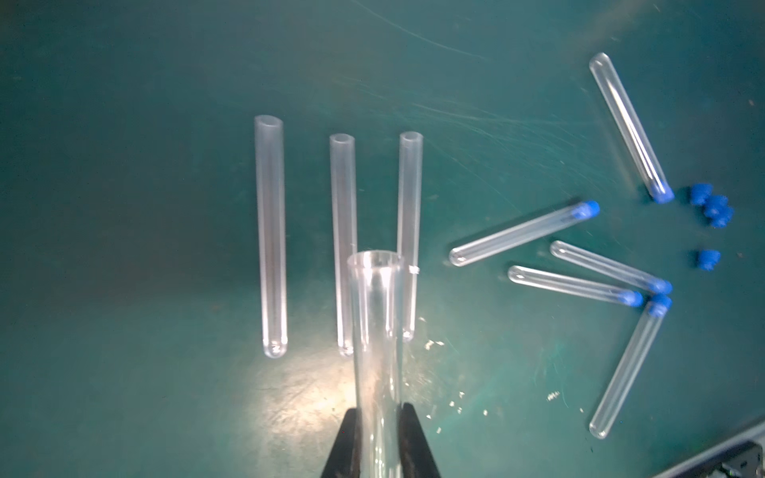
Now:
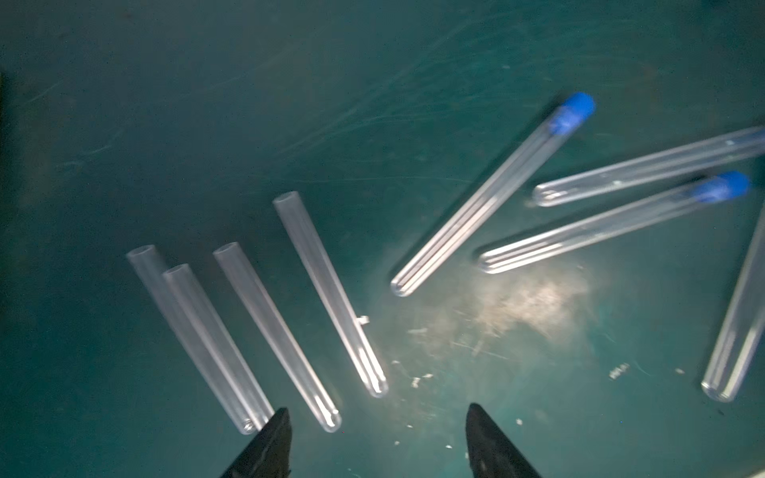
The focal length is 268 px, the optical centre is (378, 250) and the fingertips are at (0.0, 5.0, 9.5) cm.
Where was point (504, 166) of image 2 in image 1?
[542, 217]
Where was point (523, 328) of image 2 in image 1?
[512, 335]
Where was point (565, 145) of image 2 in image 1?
[574, 227]
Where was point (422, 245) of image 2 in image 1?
[481, 237]
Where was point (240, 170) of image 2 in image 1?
[381, 92]
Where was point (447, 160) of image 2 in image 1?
[514, 191]
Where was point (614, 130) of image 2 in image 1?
[594, 235]
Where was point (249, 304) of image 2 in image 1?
[336, 201]
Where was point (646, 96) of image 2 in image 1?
[613, 226]
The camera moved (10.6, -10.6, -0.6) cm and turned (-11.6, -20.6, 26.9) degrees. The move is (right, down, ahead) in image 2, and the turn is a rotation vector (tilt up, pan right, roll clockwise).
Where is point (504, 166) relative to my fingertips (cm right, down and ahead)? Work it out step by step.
Match in image 1: (542, 217)
Lens distortion: small
Corrected for the turn = (542, 217) rotated by (11.6, 20.6, -26.9) degrees = (674, 0)
Parallax in x = 674 - 504 = 170 px
Pixels from centre = 674 - 378 = 296 px
Depth = (focal length * move right - pixels from centre * move ahead) / parallax = (268 * 10.6 - 296 * (-0.6)) / 170 = (2840.8 - (-177.6)) / 170 = 3018.4 / 170 = 17.8 cm
Right of the camera: about 8.4 cm
Down from the camera: about -5.3 cm
From the fingertips = (right, down, depth) - fingertips = (8.4, -5.3, 17.8) - (0.0, 5.0, 9.5) = (8.4, -10.3, 8.3) cm
Is that point where the fingertips would close? no
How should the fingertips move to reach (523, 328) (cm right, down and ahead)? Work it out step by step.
Match in image 1: (512, 335)
Lens distortion: small
Corrected for the turn = (512, 335) rotated by (11.6, 20.6, -26.9) degrees = (680, 181)
Parallax in x = 680 - 523 = 157 px
Pixels from centre = 680 - 378 = 302 px
Depth = (focal length * move right - pixels from centre * move ahead) / parallax = (268 * 10.6 - 302 * (-0.6)) / 157 = (2840.8 - (-181.2)) / 157 = 3022 / 157 = 19.2 cm
Right of the camera: about 10.4 cm
Down from the camera: about 5.2 cm
From the fingertips = (right, down, depth) - fingertips = (10.4, 5.2, 19.2) - (0.0, 5.0, 9.5) = (10.4, 0.2, 9.7) cm
Is that point where the fingertips would close? no
